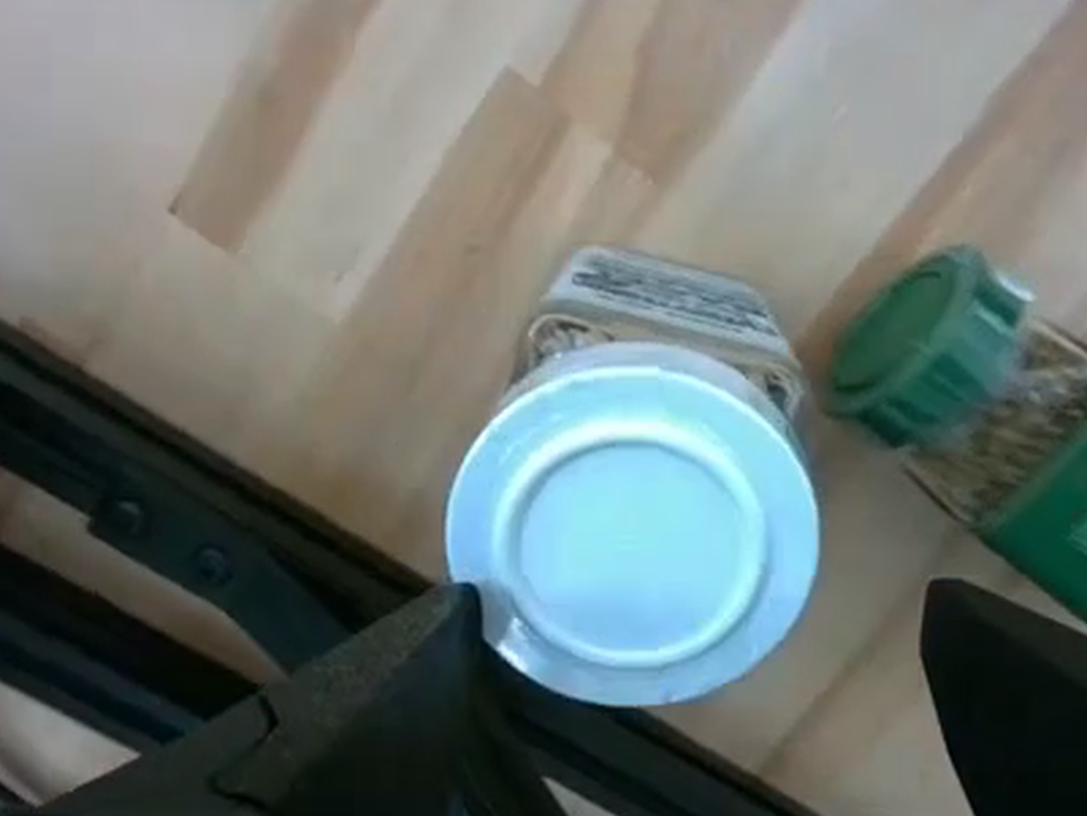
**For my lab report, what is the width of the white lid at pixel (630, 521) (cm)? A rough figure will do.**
That'd be about 4 centimetres.

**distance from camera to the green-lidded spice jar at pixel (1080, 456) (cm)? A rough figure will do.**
I'd estimate 17 centimetres.

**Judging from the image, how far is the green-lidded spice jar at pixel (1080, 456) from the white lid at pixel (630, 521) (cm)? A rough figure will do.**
Straight line: 11 centimetres.

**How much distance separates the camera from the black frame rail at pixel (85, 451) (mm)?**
Maybe 190 millimetres.

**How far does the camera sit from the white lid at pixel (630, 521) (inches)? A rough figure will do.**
The depth is 4 inches.

